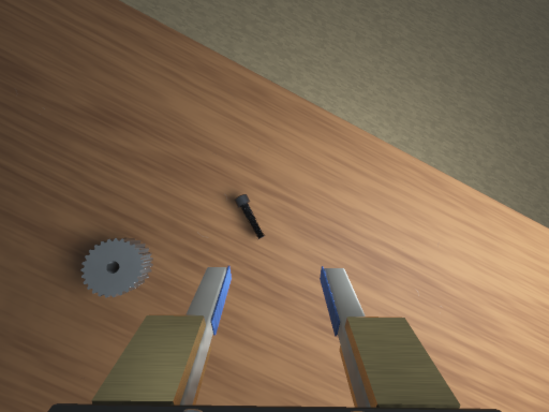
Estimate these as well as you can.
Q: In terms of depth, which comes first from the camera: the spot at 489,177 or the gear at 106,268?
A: The gear at 106,268 is the nearer one.
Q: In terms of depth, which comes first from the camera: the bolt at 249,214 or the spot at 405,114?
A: The bolt at 249,214 is the nearer one.
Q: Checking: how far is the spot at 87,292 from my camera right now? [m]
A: Depth: 0.191 m.
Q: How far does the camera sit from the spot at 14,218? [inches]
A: It's 7.6 in away.
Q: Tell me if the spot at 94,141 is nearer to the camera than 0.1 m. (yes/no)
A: no
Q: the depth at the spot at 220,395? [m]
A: Roughly 0.192 m from the viewpoint.
